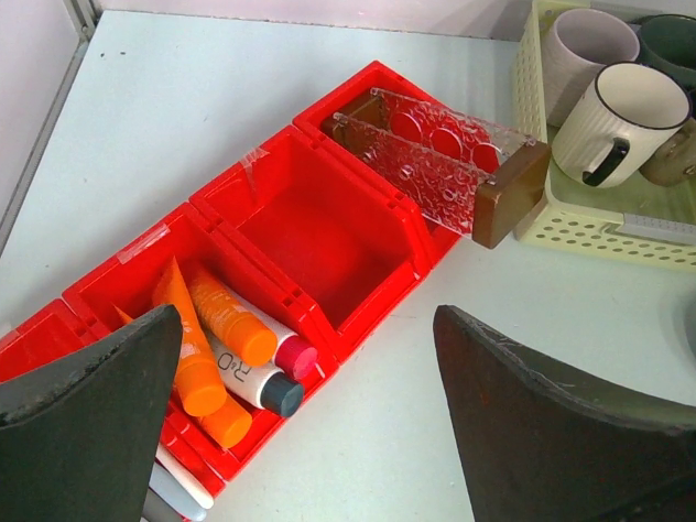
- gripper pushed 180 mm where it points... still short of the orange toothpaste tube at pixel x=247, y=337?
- No
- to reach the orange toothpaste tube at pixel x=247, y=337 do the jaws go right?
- No
